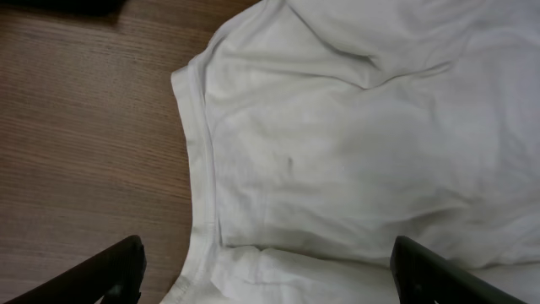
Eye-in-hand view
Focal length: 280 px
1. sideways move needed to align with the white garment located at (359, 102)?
Approximately 7.7 cm right.
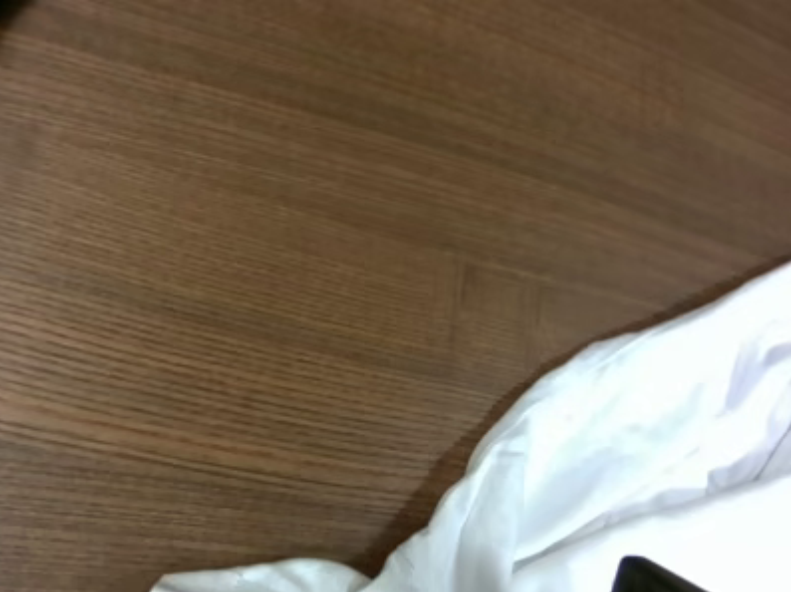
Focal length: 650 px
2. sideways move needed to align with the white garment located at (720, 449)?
Approximately 17.9 cm right.
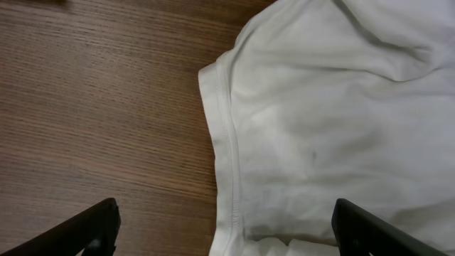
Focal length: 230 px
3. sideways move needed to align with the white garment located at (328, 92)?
Approximately 8.3 cm right.
